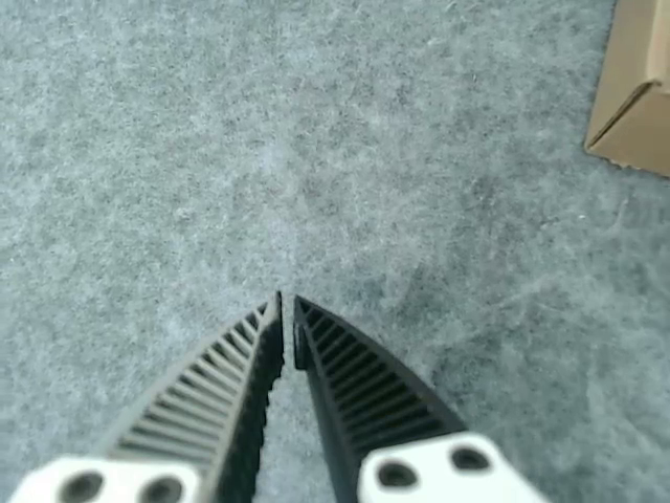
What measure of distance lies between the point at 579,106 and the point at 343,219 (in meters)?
0.104

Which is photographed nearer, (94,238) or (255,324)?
(255,324)

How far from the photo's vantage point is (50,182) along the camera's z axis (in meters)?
0.192

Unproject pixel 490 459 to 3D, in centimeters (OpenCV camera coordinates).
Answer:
(2.4, 3.2, 7.4)

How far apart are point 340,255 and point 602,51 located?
13.8 centimetres

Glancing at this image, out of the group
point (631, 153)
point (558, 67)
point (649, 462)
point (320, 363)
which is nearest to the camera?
point (320, 363)

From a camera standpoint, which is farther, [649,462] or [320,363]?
[649,462]

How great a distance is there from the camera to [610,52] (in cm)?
18.6

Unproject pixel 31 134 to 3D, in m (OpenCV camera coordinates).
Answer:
(-0.128, -0.050, 0.200)

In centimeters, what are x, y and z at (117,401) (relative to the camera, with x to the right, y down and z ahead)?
(-7.4, 5.1, 16.3)

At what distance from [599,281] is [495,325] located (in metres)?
0.040

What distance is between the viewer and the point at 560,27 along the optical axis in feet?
0.656

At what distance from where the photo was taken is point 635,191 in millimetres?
175

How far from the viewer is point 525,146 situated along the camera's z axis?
183mm

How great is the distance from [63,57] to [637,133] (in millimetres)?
234

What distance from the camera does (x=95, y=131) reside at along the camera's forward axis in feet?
0.650

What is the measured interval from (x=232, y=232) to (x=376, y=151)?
64 millimetres

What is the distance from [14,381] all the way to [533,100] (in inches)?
8.73

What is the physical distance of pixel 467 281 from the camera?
0.168 meters

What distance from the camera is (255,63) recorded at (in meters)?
0.204

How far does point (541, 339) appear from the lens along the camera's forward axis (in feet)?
0.526

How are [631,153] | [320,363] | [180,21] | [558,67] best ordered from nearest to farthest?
[320,363]
[631,153]
[558,67]
[180,21]
